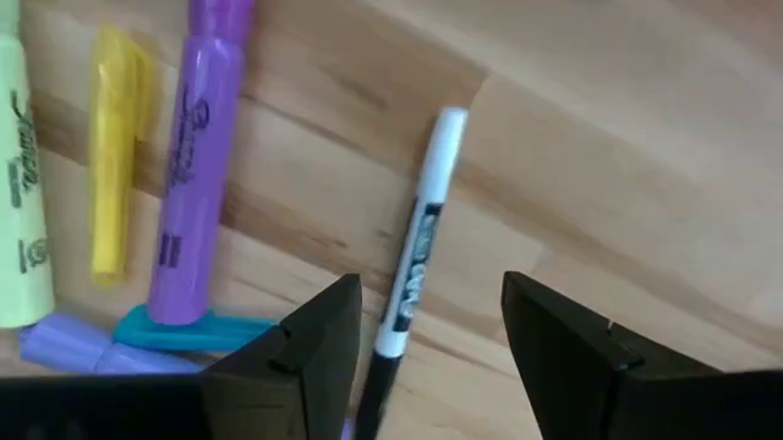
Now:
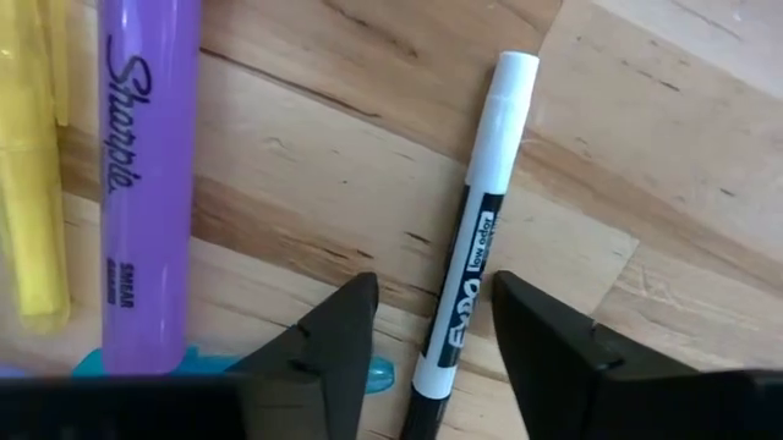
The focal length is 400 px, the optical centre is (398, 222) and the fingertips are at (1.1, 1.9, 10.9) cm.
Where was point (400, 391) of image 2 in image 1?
[364, 353]
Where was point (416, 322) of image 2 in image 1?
[378, 298]
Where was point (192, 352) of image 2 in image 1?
[210, 314]
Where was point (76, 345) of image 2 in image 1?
[124, 302]
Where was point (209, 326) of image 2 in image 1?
[225, 294]
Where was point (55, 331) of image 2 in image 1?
[112, 289]
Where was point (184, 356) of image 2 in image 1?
[204, 314]
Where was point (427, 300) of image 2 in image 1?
[385, 280]
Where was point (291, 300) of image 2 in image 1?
[287, 273]
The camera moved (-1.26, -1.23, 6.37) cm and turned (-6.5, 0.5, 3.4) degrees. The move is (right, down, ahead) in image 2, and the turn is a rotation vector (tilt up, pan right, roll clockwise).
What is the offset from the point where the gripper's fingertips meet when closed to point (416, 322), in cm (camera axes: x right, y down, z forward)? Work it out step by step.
Match in image 1: (378, 298)
Lens distortion: small
Corrected for the turn = (378, 298) rotated by (6.5, -0.5, -3.4) degrees = (378, 253)
Disparity in y = 253 - 322 = -69 px
Pixels from centre = 253 - 222 = 31 px
Depth = (focal length * move down - pixels from centre * move ahead) / disparity = (400 * (-1.23) - 31 * 6.37) / (-69) = (-492 - 197.47) / (-69) = -689.47 / (-69) = 10.0 cm
Right of the camera = (x - centre x) * depth / focal length = (416 - 398) * 10.0 / 400 = 0.5 cm
Down from the camera = (y - centre y) * depth / focal length = (322 - 222) * 10.0 / 400 = 2.5 cm
From the fingertips = (right, down, depth) - fingertips = (0.5, 2.5, 10.0) - (1.1, 1.9, 10.9) = (-0.6, 0.6, -0.9) cm
Would closing now pinch that exact spot? yes
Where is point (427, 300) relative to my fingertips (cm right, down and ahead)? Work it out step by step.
Match in image 1: (385, 280)
Lens distortion: small
Corrected for the turn = (385, 280) rotated by (6.5, -0.5, -3.4) degrees = (384, 235)
Disparity in y = 235 - 300 = -65 px
Pixels from centre = 235 - 222 = 13 px
Depth = (focal length * move down - pixels from centre * move ahead) / disparity = (400 * (-1.23) - 13 * 6.37) / (-65) = (-492 - 82.81) / (-65) = -574.81 / (-65) = 8.8 cm
Right of the camera = (x - centre x) * depth / focal length = (427 - 398) * 8.8 / 400 = 0.6 cm
Down from the camera = (y - centre y) * depth / focal length = (300 - 222) * 8.8 / 400 = 1.7 cm
From the fingertips = (right, down, depth) - fingertips = (0.6, 1.7, 8.8) - (1.1, 1.9, 10.9) = (-0.5, -0.2, -2.1) cm
Would closing now pinch that exact spot? yes
